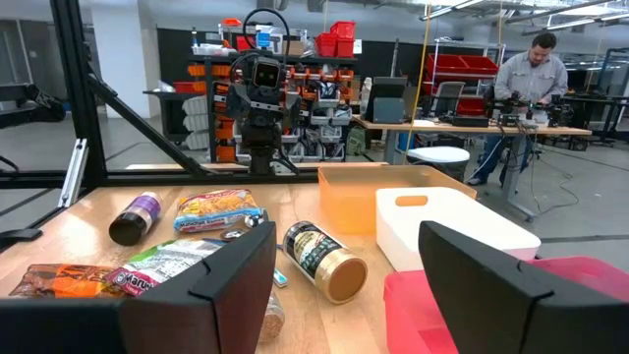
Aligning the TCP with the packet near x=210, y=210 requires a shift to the left.
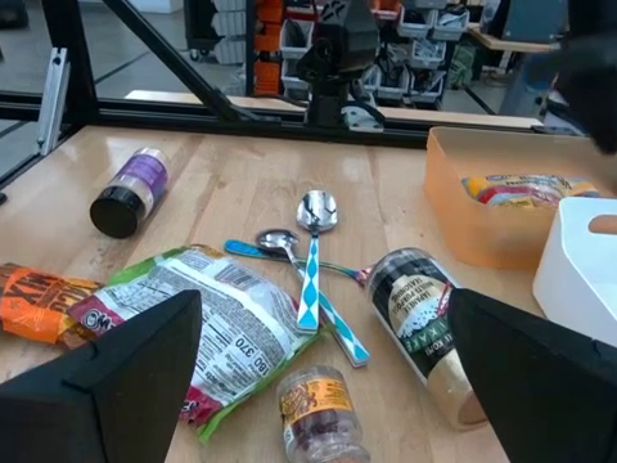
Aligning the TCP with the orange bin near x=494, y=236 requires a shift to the right.
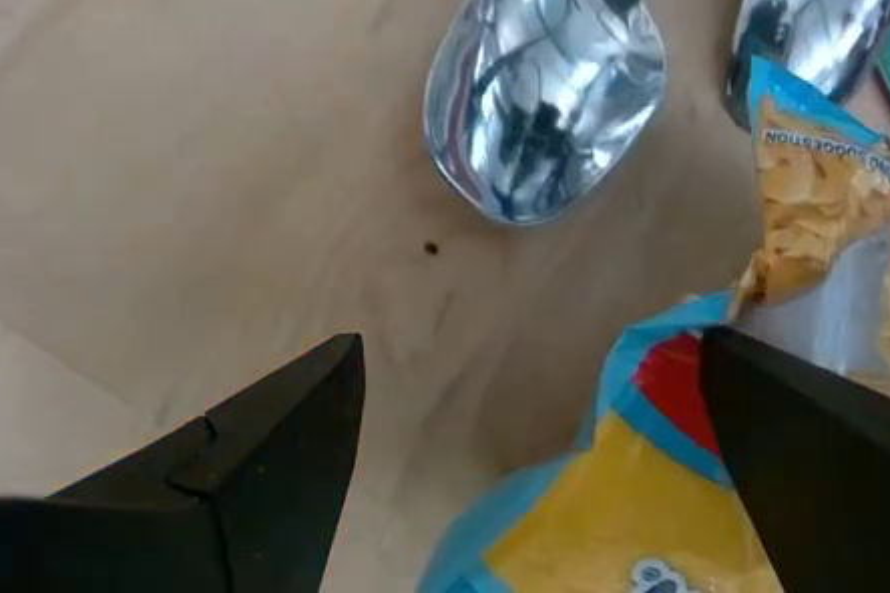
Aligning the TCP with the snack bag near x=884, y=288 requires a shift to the right.
